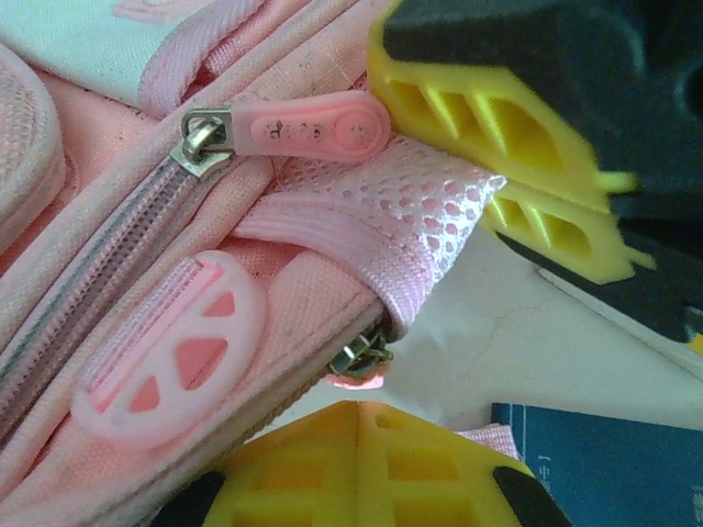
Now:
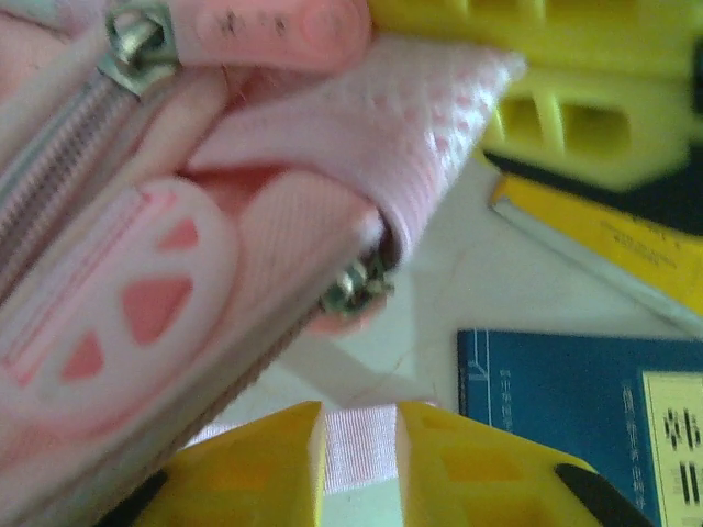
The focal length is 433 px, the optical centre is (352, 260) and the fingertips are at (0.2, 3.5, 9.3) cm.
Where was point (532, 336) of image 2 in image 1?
[573, 415]
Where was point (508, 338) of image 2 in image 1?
[546, 415]
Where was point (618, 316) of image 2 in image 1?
[682, 403]
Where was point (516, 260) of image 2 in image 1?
[564, 329]
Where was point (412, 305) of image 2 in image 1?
[443, 370]
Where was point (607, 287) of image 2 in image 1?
[676, 367]
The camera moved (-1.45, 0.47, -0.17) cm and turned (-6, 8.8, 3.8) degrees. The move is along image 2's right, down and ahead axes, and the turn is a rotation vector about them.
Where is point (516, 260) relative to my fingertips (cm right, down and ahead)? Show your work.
In image 1: (564, 329)
Lens distortion: small
Corrected for the turn = (564, 329) rotated by (6, -8.8, -3.8) degrees = (488, 269)
Disparity in x = 488 - 516 = -28 px
Pixels from centre = 488 - 352 = 136 px
Depth = (focal length * move right - pixels from centre * move ahead) / disparity = (433 * (-1.45) - 136 * (-0.17)) / (-28) = (-627.85 - (-23.12)) / (-28) = -604.73 / (-28) = 21.6 cm
Right of the camera = (x - centre x) * depth / focal length = (516 - 352) * 21.6 / 433 = 8.2 cm
Down from the camera = (y - centre y) * depth / focal length = (260 - 260) * 21.6 / 433 = 0.0 cm
Offset = (right, down, depth) - fingertips = (8.2, 0.0, 21.6) - (0.2, 3.5, 9.3) = (8.0, -3.5, 12.3) cm
Between the fingers? no
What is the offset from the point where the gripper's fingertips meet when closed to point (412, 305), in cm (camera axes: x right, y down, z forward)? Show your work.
In image 1: (443, 370)
Lens distortion: small
Corrected for the turn = (443, 370) rotated by (6, -8.8, -3.8) degrees = (379, 317)
Disparity in x = 379 - 412 = -33 px
Pixels from centre = 379 - 352 = 27 px
Depth = (focal length * move right - pixels from centre * move ahead) / disparity = (433 * (-1.45) - 27 * (-0.17)) / (-33) = (-627.85 - (-4.59)) / (-33) = -623.26 / (-33) = 18.9 cm
Right of the camera = (x - centre x) * depth / focal length = (412 - 352) * 18.9 / 433 = 2.6 cm
Down from the camera = (y - centre y) * depth / focal length = (305 - 260) * 18.9 / 433 = 2.0 cm
Offset = (right, down, depth) - fingertips = (2.6, 2.0, 18.9) - (0.2, 3.5, 9.3) = (2.4, -1.5, 9.6) cm
Between the fingers? no
